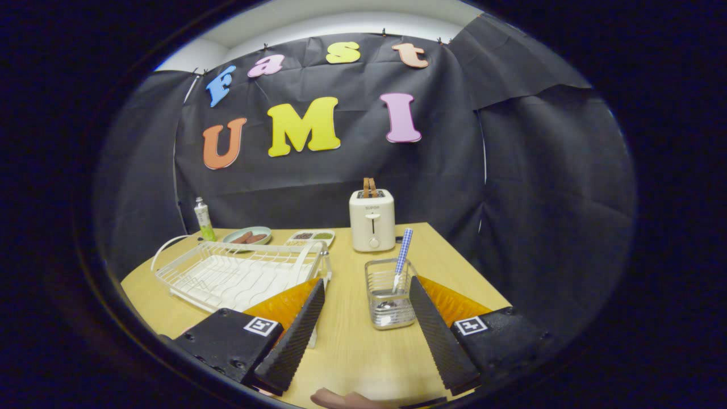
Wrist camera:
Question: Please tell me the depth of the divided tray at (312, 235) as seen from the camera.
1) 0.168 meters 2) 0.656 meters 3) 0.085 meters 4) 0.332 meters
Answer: 2) 0.656 meters

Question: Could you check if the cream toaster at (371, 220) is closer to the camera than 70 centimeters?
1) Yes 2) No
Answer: 1) Yes

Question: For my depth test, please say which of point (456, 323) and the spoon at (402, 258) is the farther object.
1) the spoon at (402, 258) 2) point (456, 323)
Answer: 1) the spoon at (402, 258)

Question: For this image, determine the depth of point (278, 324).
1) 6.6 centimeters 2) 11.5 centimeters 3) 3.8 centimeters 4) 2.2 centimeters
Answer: 1) 6.6 centimeters

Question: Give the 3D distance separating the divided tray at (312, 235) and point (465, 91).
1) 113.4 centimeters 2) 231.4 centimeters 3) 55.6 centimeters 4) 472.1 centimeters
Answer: 1) 113.4 centimeters

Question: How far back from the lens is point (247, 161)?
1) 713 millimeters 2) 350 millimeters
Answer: 1) 713 millimeters

